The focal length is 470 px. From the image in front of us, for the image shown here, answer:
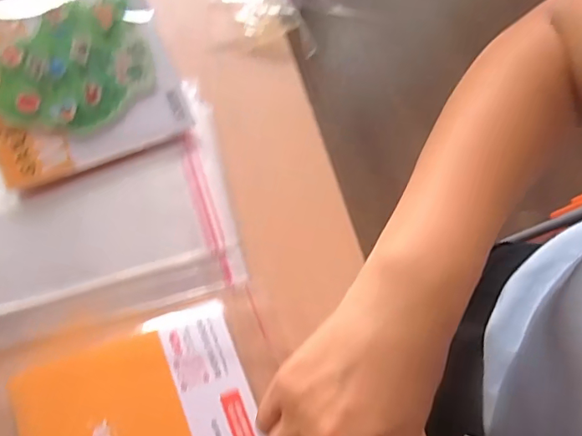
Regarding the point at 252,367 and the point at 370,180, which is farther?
the point at 370,180

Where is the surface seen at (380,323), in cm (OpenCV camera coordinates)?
(4.0, 4.9, 21.9)

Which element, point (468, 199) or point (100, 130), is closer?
point (468, 199)

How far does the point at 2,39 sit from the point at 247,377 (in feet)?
0.942

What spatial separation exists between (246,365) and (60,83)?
0.229 meters

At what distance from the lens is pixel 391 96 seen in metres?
1.284

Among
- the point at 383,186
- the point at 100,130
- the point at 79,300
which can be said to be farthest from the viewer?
the point at 383,186

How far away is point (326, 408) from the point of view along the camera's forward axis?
0.681ft

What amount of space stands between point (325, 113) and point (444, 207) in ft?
3.388

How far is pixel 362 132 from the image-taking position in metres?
1.268

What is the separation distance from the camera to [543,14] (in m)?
0.296

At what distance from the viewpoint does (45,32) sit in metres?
0.332

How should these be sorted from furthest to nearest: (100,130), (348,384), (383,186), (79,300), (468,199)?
(383,186)
(100,130)
(79,300)
(468,199)
(348,384)

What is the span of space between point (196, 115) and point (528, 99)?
0.672 ft

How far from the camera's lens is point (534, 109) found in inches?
10.89

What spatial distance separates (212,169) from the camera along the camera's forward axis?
32.6 centimetres

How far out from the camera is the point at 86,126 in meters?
0.322

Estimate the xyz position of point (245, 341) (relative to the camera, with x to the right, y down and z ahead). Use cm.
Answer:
(-2.8, 7.5, 28.0)

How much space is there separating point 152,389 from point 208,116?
7.51 inches

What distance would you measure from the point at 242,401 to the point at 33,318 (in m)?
0.143

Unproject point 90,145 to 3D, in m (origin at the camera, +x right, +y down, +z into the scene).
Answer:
(-0.138, -0.049, 0.320)

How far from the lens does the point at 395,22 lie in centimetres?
127.9

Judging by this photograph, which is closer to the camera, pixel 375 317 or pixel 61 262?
pixel 375 317
